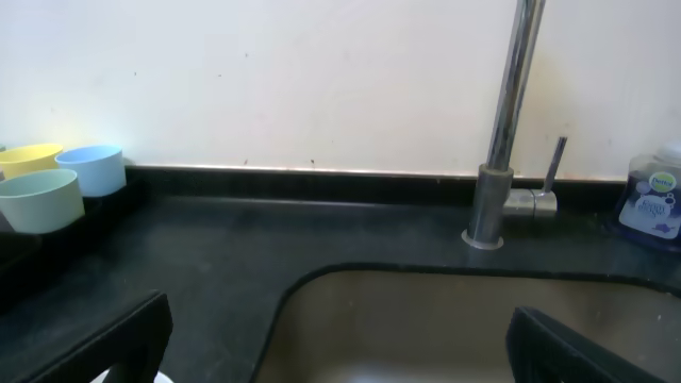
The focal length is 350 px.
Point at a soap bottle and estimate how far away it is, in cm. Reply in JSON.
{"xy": [646, 217], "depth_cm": 41.5}
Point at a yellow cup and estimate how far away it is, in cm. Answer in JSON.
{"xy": [29, 159], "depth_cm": 48.2}
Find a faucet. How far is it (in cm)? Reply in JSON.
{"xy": [497, 201], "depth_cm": 39.2}
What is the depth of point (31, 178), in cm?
39.6
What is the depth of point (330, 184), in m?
0.50
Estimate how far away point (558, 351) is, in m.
0.08
